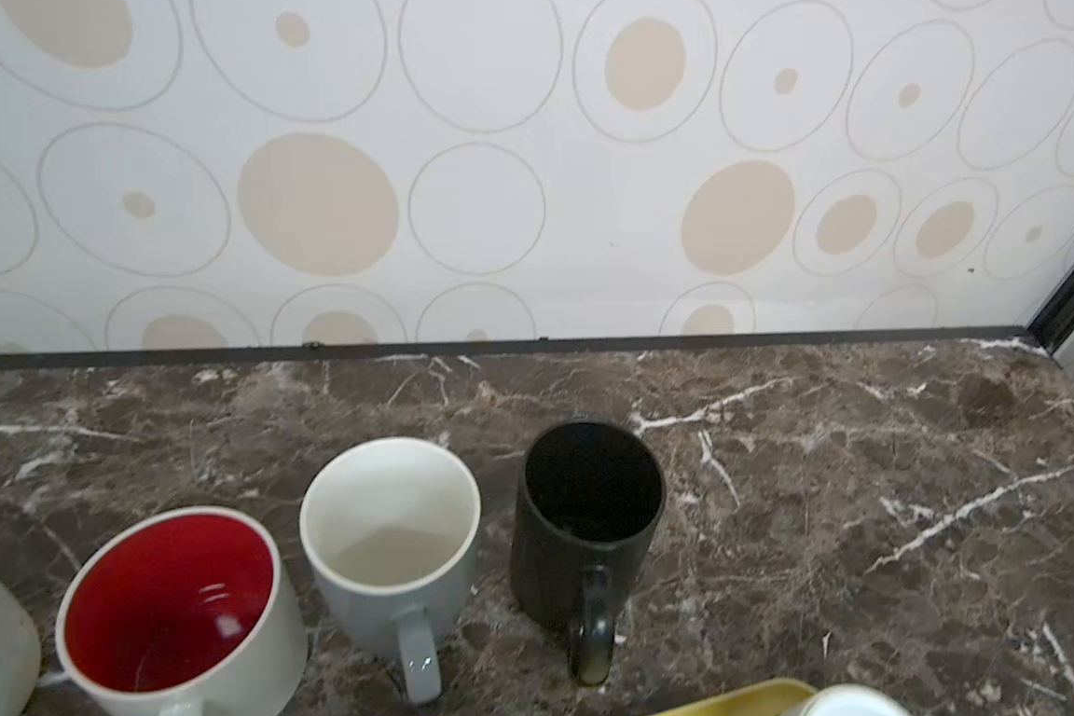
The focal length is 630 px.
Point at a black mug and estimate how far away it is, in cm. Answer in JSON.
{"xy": [589, 483], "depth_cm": 38.1}
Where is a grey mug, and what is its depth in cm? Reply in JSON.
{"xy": [391, 506], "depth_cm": 33.1}
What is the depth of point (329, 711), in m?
0.330
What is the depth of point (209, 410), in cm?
43.7
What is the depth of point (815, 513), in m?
0.475
